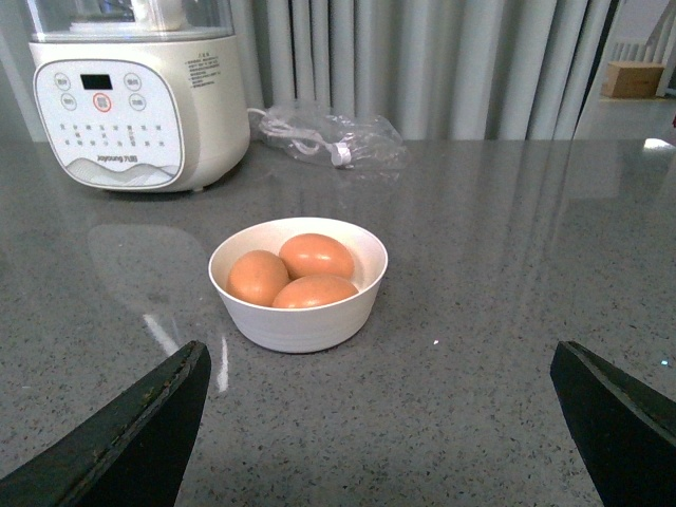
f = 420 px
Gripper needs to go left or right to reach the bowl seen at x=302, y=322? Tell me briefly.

Going by the photo, left.

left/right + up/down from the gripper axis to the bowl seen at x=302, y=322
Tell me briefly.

The gripper should go 29 millimeters left and 82 millimeters down.

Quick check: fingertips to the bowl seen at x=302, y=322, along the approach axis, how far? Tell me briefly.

Around 114 millimeters to go.

